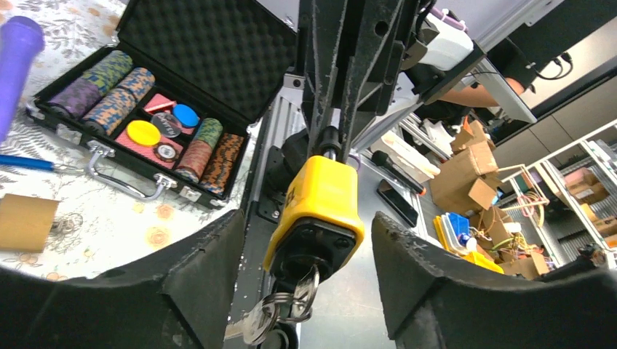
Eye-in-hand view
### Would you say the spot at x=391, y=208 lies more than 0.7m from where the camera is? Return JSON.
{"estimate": true}

